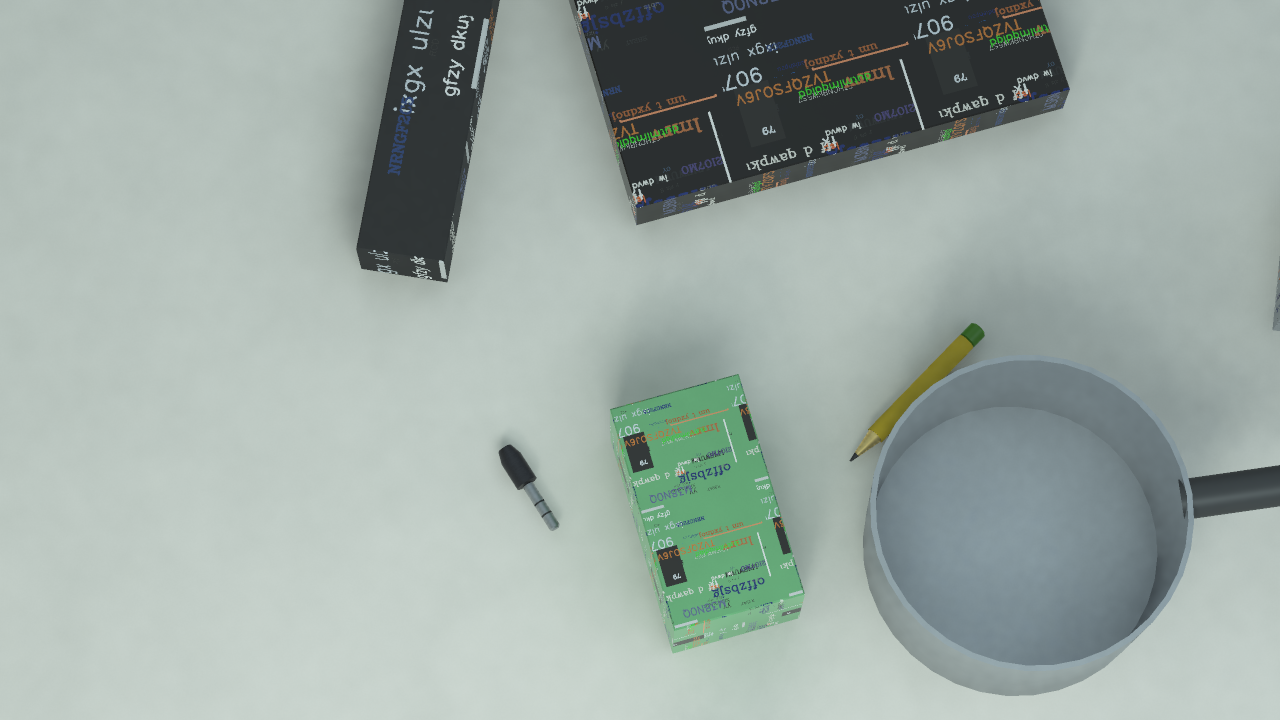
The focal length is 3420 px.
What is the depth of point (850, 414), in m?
1.905
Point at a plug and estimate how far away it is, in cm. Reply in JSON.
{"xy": [525, 482], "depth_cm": 188.3}
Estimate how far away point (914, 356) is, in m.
1.914
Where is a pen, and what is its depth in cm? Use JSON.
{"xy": [921, 386], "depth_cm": 189.9}
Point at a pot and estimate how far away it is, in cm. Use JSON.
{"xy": [1034, 523], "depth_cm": 188.6}
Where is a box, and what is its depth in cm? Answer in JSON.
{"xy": [706, 513], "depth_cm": 181.8}
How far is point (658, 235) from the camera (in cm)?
193.2
